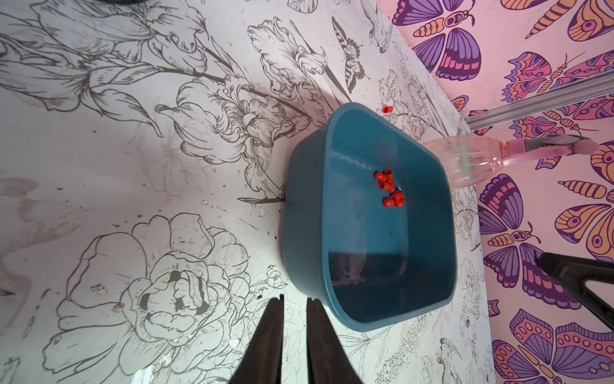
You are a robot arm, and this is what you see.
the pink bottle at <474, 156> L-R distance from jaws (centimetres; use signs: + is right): 26.6
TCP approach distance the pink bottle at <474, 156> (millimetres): 244
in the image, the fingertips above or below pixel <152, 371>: above
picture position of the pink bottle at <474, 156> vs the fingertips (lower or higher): higher
